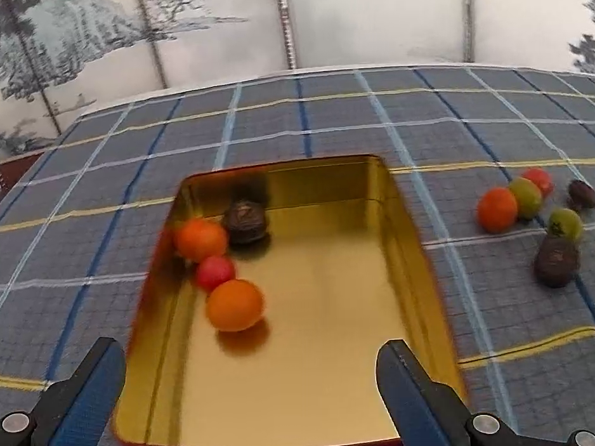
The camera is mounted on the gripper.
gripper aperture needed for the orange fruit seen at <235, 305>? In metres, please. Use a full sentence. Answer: Measured across, the orange fruit seen at <235, 305> comes to 0.039 metres.
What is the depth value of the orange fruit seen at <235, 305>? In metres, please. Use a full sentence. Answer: The camera is separated from the orange fruit seen at <235, 305> by 0.245 metres.
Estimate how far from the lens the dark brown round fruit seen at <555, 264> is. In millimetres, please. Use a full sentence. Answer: The depth of the dark brown round fruit seen at <555, 264> is 219 millimetres.
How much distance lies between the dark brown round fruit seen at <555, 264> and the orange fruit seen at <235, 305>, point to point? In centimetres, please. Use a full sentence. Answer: The distance from the dark brown round fruit seen at <555, 264> to the orange fruit seen at <235, 305> is 23.5 centimetres.
